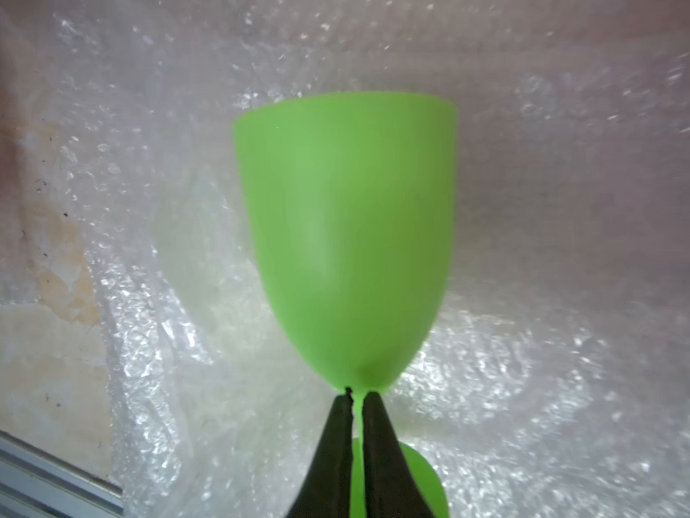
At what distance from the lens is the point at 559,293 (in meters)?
0.157

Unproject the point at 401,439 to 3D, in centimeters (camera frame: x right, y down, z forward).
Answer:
(1.5, 4.2, 7.3)

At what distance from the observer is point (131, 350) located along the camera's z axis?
0.208 metres

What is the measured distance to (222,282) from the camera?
18.1 cm

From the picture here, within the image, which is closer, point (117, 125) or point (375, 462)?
point (375, 462)

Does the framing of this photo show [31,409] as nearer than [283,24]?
No

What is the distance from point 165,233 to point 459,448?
0.223m

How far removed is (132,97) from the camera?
177mm

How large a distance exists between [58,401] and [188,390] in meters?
0.118

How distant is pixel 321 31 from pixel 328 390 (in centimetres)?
19.3

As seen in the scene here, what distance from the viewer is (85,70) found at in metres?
0.182

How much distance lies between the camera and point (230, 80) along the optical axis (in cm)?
16.3

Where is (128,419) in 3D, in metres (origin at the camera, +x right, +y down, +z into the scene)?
(-0.161, 0.111, 0.222)

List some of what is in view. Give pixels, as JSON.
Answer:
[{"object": "bare green goblet", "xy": [349, 234]}]

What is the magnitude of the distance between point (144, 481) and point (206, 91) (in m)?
0.268

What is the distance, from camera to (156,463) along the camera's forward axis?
0.224m

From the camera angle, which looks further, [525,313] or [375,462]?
[525,313]

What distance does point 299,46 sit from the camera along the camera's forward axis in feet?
0.516
